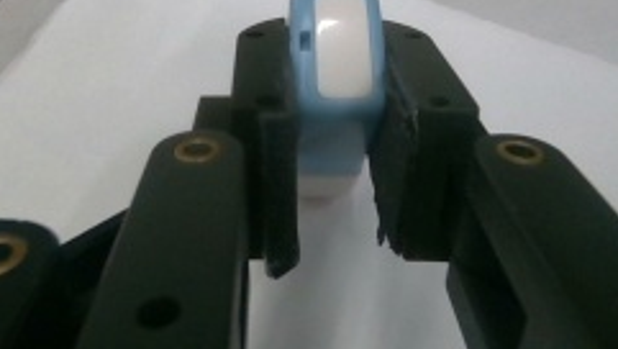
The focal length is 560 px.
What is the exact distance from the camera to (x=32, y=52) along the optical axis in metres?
0.131

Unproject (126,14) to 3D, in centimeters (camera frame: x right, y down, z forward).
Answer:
(-4.6, -4.1, 13.7)

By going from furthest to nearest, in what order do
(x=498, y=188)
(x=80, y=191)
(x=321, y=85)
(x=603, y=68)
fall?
(x=603, y=68)
(x=80, y=191)
(x=321, y=85)
(x=498, y=188)

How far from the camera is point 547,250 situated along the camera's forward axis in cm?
6.3

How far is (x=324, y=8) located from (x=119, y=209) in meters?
0.062

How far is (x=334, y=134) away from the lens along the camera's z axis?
101 millimetres

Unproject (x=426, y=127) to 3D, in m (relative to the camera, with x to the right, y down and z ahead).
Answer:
(0.017, -0.007, 0.083)

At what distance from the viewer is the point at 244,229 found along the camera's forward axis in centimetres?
7.1

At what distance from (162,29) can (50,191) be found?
0.047 m

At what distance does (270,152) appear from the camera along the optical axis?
84 millimetres

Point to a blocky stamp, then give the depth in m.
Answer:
(334, 73), 0.097 m

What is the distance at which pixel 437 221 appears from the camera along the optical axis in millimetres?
92

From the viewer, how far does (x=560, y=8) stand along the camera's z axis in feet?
0.491

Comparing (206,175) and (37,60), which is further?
(37,60)

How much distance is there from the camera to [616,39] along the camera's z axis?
148 millimetres

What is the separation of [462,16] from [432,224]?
7.6cm

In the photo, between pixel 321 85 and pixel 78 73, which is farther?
pixel 78 73

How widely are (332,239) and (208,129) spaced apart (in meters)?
0.051
